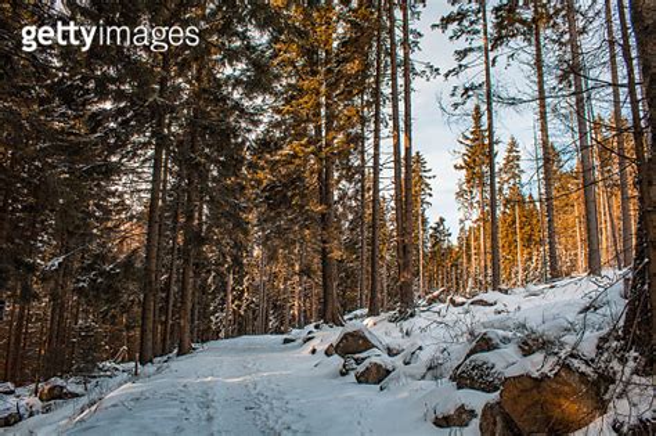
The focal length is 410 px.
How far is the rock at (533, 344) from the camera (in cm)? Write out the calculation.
Endpoints: (518, 349), (545, 338)
True span: about 34.3 cm
Span in the image = sqrt((545 - 518)^2 + (349 - 338)^2) = 29 px
Distance from the camera = focal length * true span / span in the image = 410 * 34.3 / 29 = 484.9 cm
